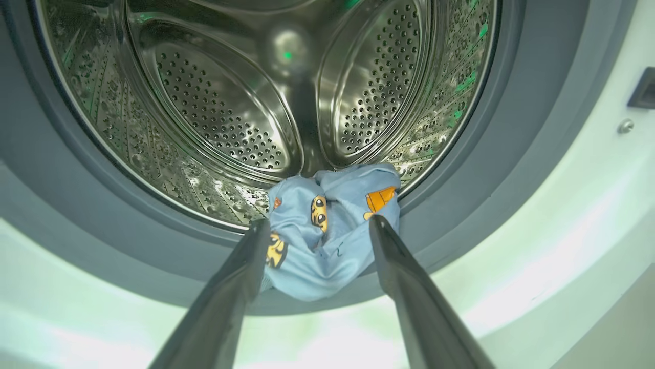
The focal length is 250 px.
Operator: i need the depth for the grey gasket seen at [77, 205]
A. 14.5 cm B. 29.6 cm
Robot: A
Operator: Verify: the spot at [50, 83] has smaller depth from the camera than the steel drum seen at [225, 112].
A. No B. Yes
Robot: B
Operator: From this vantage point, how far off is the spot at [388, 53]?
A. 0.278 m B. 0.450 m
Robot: B
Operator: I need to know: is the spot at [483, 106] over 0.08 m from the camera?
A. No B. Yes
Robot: B
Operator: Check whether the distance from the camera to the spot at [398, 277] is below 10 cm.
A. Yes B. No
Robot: A
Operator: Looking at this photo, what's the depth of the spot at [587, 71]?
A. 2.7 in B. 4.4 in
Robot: B
